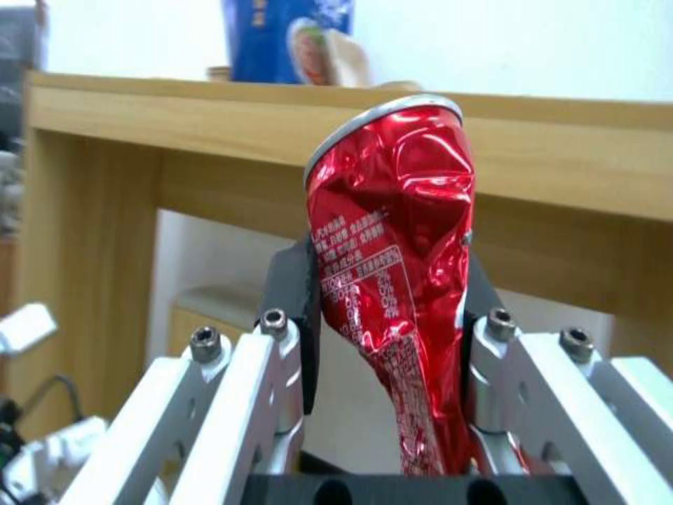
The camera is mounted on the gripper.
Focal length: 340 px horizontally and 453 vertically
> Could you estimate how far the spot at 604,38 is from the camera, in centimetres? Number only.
81.6
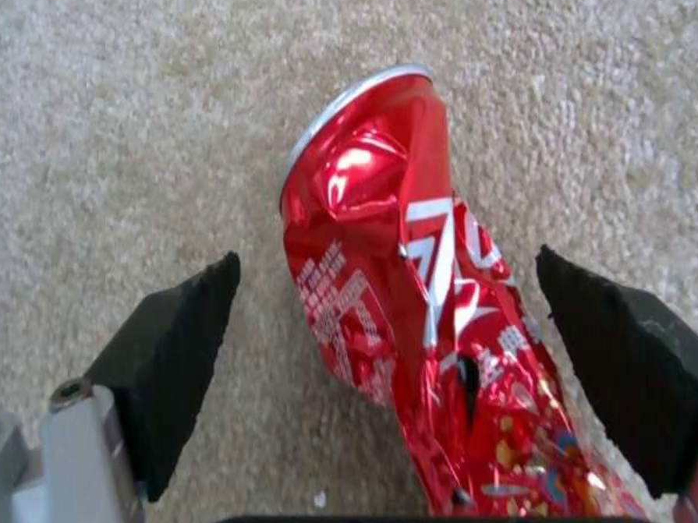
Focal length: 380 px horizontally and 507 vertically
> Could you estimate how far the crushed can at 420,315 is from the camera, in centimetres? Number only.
8.2
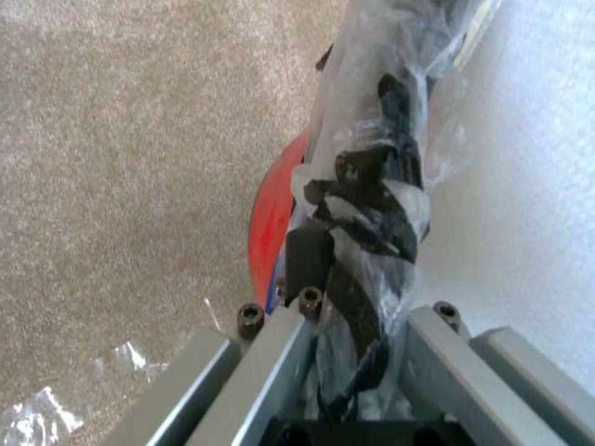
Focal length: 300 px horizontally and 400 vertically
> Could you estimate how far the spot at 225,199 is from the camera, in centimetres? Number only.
41.3
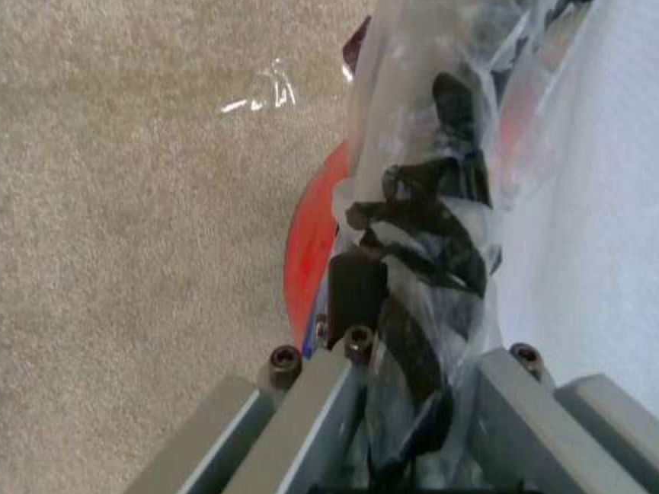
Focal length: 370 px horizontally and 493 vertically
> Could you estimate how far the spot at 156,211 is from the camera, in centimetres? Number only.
36.9
